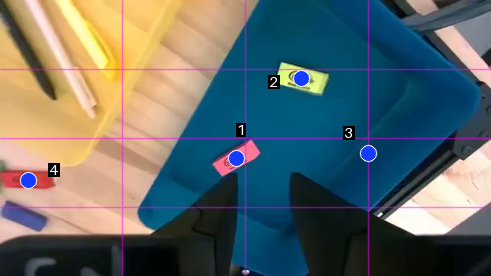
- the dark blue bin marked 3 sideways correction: right 13 cm
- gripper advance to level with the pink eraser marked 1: 15 cm
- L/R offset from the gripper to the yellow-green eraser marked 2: right 4 cm
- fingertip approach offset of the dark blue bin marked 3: 15 cm
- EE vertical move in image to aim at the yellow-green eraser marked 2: up
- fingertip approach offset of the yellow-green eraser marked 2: 15 cm
